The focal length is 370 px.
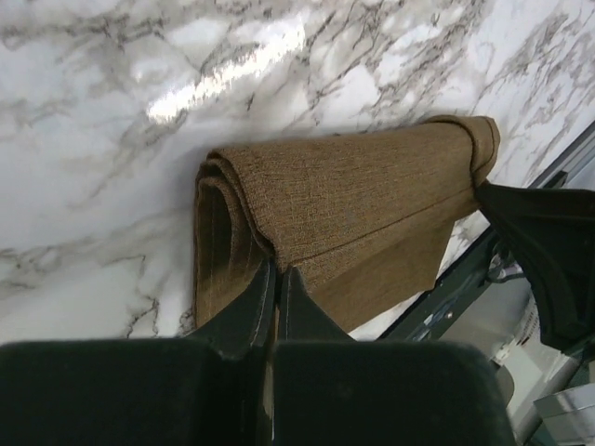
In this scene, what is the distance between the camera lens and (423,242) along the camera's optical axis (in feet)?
0.990

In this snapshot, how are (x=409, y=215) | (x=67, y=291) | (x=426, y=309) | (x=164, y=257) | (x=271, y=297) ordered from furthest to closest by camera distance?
(x=426, y=309), (x=409, y=215), (x=164, y=257), (x=67, y=291), (x=271, y=297)

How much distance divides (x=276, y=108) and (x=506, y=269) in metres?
0.460

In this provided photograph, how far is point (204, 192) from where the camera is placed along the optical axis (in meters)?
0.157

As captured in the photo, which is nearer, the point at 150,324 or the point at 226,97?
the point at 226,97

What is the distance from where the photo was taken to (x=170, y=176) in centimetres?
15.4

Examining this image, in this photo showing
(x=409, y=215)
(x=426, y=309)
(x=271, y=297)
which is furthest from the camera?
(x=426, y=309)

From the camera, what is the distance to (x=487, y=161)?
269 millimetres

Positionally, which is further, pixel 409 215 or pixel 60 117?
pixel 409 215

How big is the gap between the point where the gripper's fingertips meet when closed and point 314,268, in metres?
0.024

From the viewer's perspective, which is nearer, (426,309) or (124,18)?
(124,18)

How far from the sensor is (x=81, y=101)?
12.2 centimetres

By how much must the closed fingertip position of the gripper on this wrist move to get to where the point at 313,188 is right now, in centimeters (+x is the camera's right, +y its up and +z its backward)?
(1.3, 3.7, -1.7)

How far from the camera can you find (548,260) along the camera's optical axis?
0.231m

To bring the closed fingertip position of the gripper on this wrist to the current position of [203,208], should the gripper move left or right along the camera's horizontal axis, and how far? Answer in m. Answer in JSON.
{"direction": "left", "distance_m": 0.037}

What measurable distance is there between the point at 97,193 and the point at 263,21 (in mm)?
96

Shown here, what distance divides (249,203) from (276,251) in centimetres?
2.4

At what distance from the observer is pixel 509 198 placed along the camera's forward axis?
26.8 centimetres

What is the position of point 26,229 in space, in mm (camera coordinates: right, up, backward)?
(-97, -1, -128)

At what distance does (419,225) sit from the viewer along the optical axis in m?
0.234

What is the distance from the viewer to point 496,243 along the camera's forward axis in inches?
18.48

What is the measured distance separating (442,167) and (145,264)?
0.182 m

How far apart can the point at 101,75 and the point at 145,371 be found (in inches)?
4.83

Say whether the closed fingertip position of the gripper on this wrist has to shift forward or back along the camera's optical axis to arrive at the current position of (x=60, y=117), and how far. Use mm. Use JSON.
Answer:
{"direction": "back", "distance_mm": 29}

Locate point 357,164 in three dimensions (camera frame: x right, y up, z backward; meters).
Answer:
(0.029, 0.032, -0.185)

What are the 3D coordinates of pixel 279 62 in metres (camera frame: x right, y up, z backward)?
(-0.009, 0.074, -0.162)

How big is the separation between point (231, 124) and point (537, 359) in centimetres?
94.8
